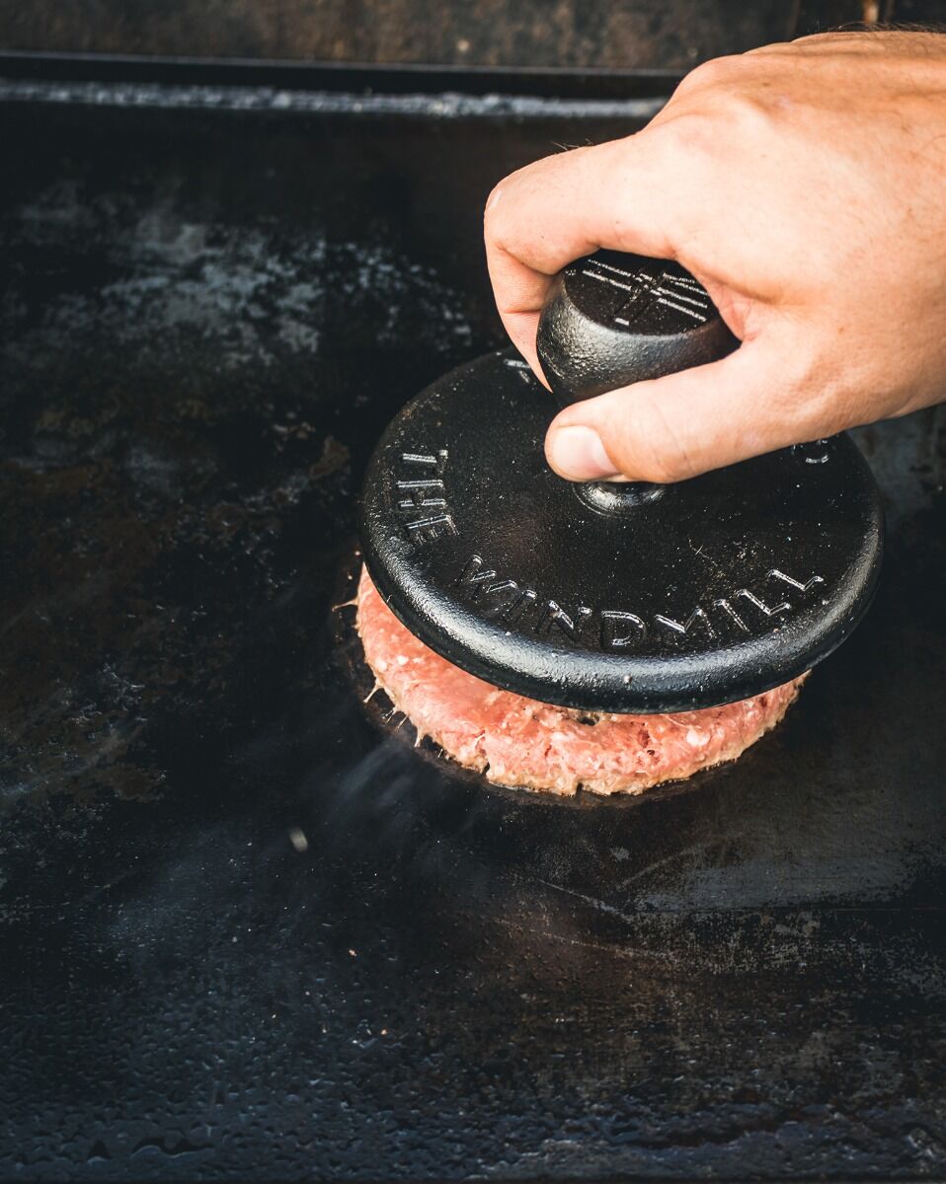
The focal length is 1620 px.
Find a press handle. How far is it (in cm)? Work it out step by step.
Pixel: (625, 336)
Edges: (590, 495), (649, 259)
Size in the image = √((649 − 590)² + (495 − 259)²) = 243 px
Real size ≈ 5.5 cm
Depth = focal length × real size / size in the image = 1620 × 5.5 / 243 = 36.7 cm
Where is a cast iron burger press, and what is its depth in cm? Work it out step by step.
Pixel: (614, 543)
Edges: (376, 454), (870, 596)
Size in the image = √((870 − 376)² + (596 − 454)²) = 514 px
Real size ≈ 12.8 cm
Depth = focal length × real size / size in the image = 1620 × 12.8 / 514 = 40.3 cm
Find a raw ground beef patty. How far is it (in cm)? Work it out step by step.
Pixel: (547, 728)
Edges: (379, 682), (735, 757)
Size in the image = √((735 − 379)² + (757 − 682)²) = 364 px
Real size ≈ 9.4 cm
Depth = focal length × real size / size in the image = 1620 × 9.4 / 364 = 41.8 cm
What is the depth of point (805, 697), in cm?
44.3
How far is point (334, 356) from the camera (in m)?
0.532
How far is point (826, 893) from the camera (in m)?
0.399
